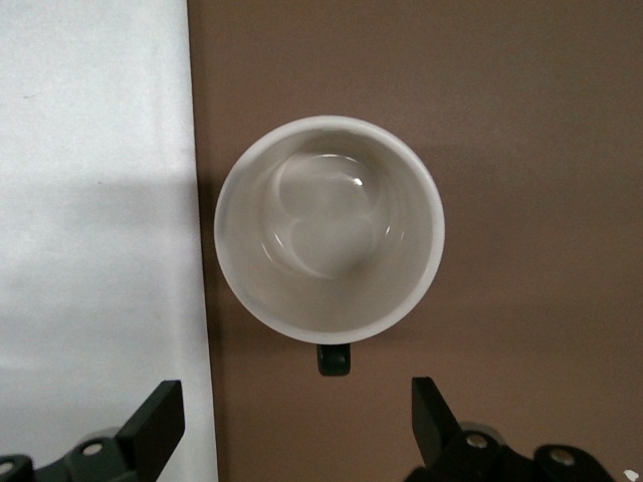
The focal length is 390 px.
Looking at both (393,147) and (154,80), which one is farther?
(154,80)

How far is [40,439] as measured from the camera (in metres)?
0.28

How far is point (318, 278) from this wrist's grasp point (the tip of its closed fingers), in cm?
9.2

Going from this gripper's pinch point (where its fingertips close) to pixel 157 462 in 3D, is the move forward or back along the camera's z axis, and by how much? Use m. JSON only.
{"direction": "back", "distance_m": 0.039}

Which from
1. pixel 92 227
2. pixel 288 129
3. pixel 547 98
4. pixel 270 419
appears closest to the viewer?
pixel 288 129

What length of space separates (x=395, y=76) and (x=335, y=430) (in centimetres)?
23.7

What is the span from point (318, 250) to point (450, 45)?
0.470 feet

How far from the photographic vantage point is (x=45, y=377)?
0.27m

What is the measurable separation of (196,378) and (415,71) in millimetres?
244

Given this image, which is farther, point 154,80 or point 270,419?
point 270,419

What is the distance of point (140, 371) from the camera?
0.27 metres

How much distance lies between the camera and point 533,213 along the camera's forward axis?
239mm

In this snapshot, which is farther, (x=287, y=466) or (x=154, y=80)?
(x=287, y=466)

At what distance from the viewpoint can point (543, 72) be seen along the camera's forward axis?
223mm

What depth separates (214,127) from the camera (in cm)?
23.7

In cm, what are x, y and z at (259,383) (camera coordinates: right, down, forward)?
(-4.4, 9.7, 26.8)

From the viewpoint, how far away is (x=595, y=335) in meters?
0.25

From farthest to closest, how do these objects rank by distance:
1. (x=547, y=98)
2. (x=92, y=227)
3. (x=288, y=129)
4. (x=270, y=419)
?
(x=270, y=419) > (x=92, y=227) > (x=547, y=98) > (x=288, y=129)

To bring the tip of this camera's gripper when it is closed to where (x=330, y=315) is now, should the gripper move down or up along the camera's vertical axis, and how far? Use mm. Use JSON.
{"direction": "up", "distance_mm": 23}

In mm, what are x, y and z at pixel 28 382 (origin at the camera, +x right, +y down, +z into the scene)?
(-211, 100, 275)

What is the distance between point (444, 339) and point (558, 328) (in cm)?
7.4

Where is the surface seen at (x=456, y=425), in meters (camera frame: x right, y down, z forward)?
(0.040, 0.055, 0.116)

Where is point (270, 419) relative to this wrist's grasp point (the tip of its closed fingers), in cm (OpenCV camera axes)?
(-2.7, 6.5, 11.0)

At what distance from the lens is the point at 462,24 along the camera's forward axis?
0.22 m

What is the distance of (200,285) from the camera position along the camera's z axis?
25.6 centimetres

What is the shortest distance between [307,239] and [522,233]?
0.14 meters

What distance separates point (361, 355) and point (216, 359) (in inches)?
3.90
